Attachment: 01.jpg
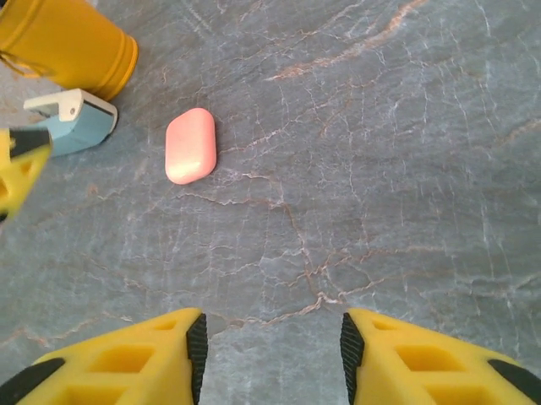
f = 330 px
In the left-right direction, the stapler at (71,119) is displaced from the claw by 20 cm left.
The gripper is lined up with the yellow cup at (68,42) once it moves 20 cm left and 7 cm up.
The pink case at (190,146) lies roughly 19 cm from the fingertips.
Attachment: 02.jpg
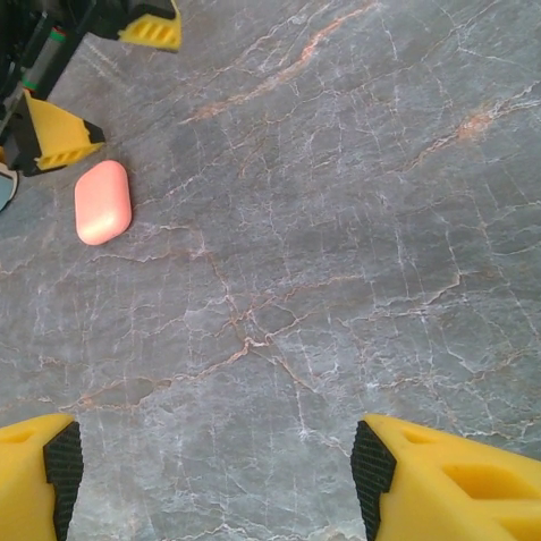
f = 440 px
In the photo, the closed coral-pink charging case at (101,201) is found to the left of the gripper.
